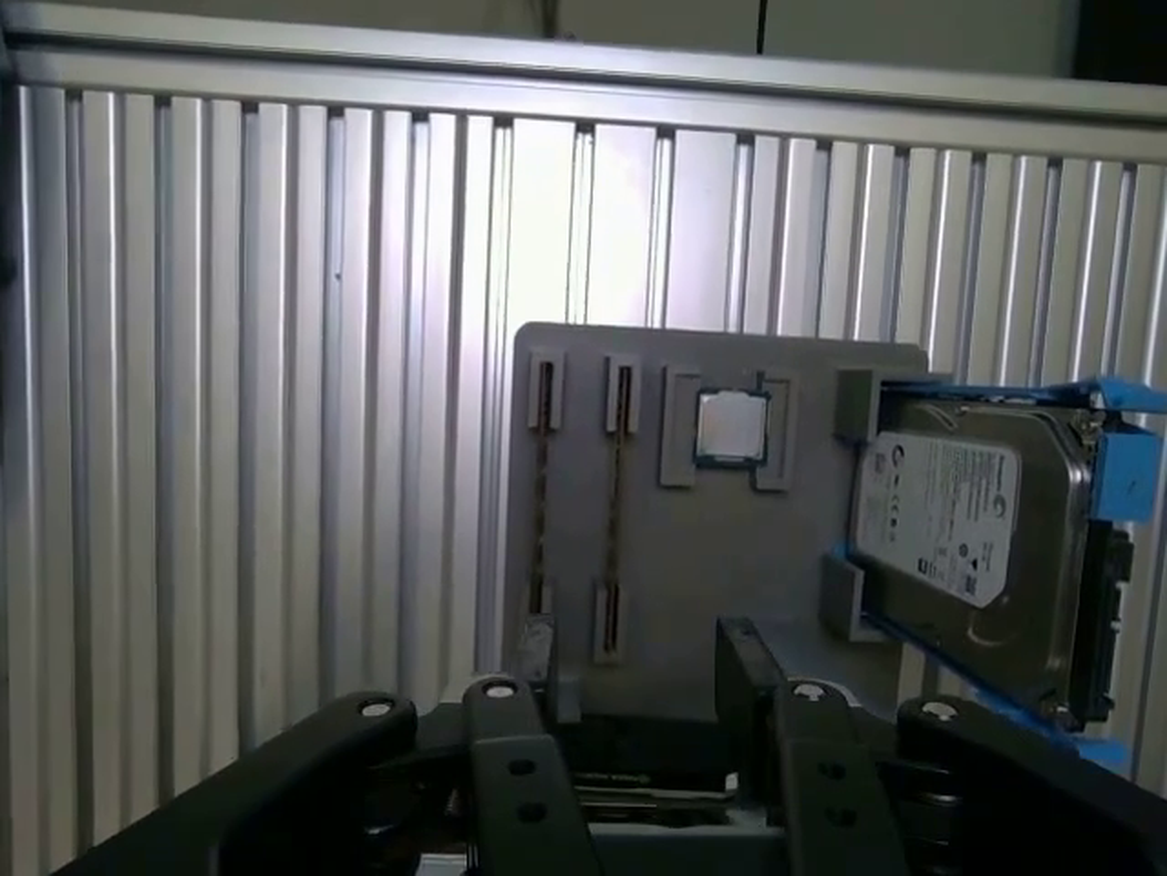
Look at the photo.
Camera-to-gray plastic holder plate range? The gray plastic holder plate is at a depth of 35.6 centimeters.
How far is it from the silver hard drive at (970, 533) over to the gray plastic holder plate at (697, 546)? The gray plastic holder plate at (697, 546) lies at a distance from the silver hard drive at (970, 533) of about 12.9 centimeters.
